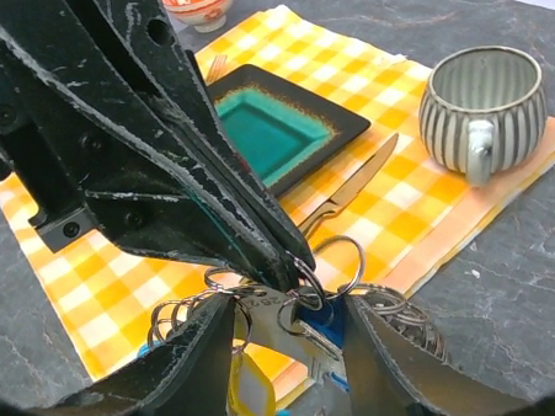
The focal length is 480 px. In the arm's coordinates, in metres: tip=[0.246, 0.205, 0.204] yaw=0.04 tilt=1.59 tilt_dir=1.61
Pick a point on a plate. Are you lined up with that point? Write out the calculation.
Plate: at (284, 128)
Going straight down, the gripper lands at: (292, 318)
Gap right in the picture ≈ -0.043 m
Gap up in the picture ≈ 0.334 m
Picture right, in the arm's axes = (cos(yaw), sin(yaw)) = (cos(0.04), sin(0.04)) = (0.999, 0.040)
Picture up, in the arm's axes = (-sin(yaw), cos(yaw)) = (-0.040, 0.999)
Move = gap right × picture right + gap up × picture up = -0.043 × (0.999, 0.040) + 0.334 × (-0.040, 0.999) = (-0.056, 0.332) m
New position = tip + move = (0.246, 0.205) + (-0.056, 0.332) = (0.190, 0.537) m
Distance to move = √((-0.056)² + 0.332²) = 0.337 m
Lined up (within 0.02 m)? 0.337 ≥ 0.02, so no
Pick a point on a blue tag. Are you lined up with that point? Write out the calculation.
Blue tag: at (325, 321)
Going straight down, the gripper lands at: (292, 318)
Gap right in the picture ≈ 0.010 m
Gap up in the picture ≈ -0.002 m
Picture right, in the arm's axes = (cos(yaw), sin(yaw)) = (cos(0.04), sin(0.04)) = (0.999, 0.040)
Picture up, in the arm's axes = (-sin(yaw), cos(yaw)) = (-0.040, 0.999)
Move = gap right × picture right + gap up × picture up = 0.010 × (0.999, 0.040) + (-0.002) × (-0.040, 0.999) = (0.010, -0.002) m
New position = tip + move = (0.246, 0.205) + (0.010, -0.002) = (0.256, 0.203) m
Distance to move = √(0.010² + (-0.002)²) = 0.010 m
Lined up (within 0.02 m)? 0.010 < 0.02, so yes
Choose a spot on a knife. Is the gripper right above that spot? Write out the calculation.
Knife: at (350, 190)
Going straight down, the gripper lands at: (292, 318)
Gap right in the picture ≈ 0.017 m
Gap up in the picture ≈ 0.238 m
Picture right, in the arm's axes = (cos(yaw), sin(yaw)) = (cos(0.04), sin(0.04)) = (0.999, 0.040)
Picture up, in the arm's axes = (-sin(yaw), cos(yaw)) = (-0.040, 0.999)
Move = gap right × picture right + gap up × picture up = 0.017 × (0.999, 0.040) + 0.238 × (-0.040, 0.999) = (0.007, 0.238) m
New position = tip + move = (0.246, 0.205) + (0.007, 0.238) = (0.253, 0.443) m
Distance to move = √(0.007² + 0.238²) = 0.238 m
Lined up (within 0.02 m)? 0.238 ≥ 0.02, so no
